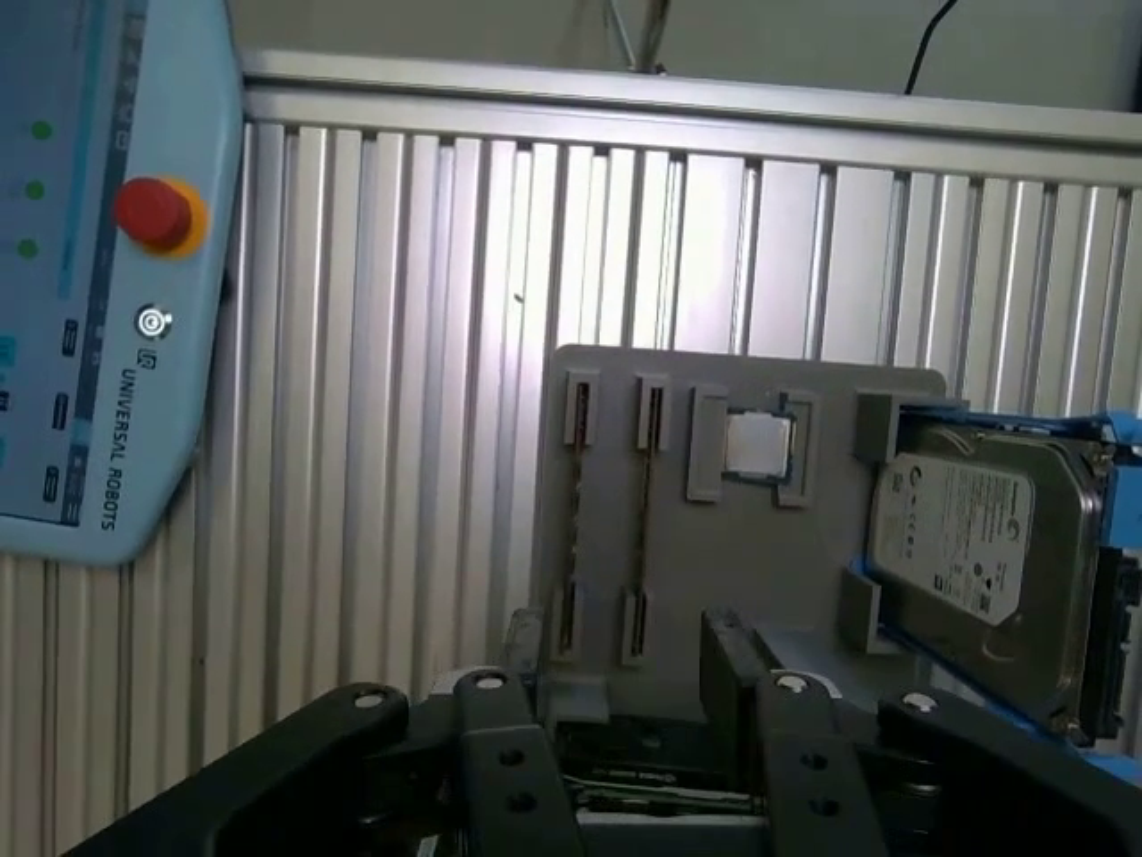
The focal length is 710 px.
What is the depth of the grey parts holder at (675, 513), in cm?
37.2
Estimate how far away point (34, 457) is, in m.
0.34
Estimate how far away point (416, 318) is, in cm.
36.7
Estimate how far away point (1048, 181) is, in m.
0.37
